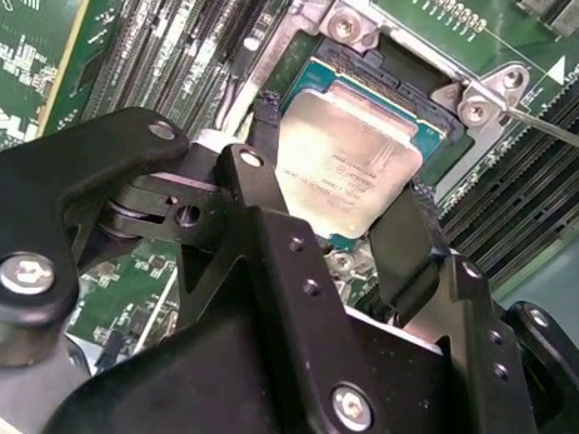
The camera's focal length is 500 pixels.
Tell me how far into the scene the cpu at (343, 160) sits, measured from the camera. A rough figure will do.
15 centimeters
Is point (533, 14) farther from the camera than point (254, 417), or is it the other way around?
point (533, 14)
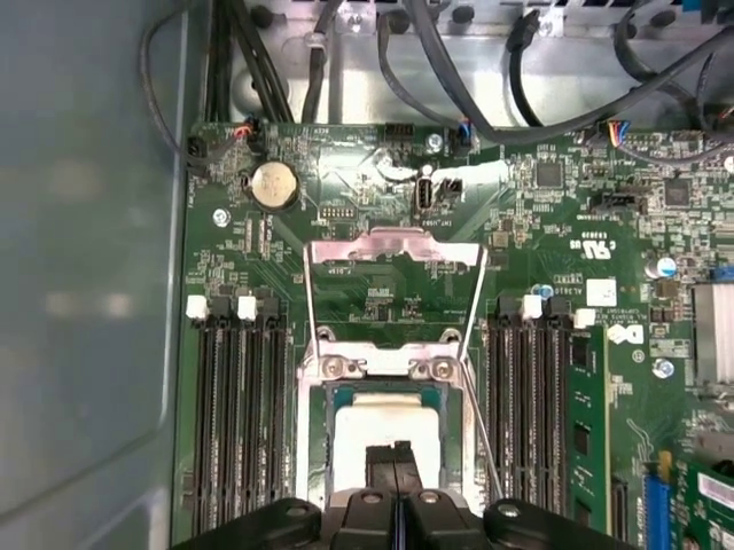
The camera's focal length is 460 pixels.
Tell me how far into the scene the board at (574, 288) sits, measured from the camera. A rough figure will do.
20 centimeters
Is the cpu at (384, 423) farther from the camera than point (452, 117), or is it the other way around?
point (452, 117)
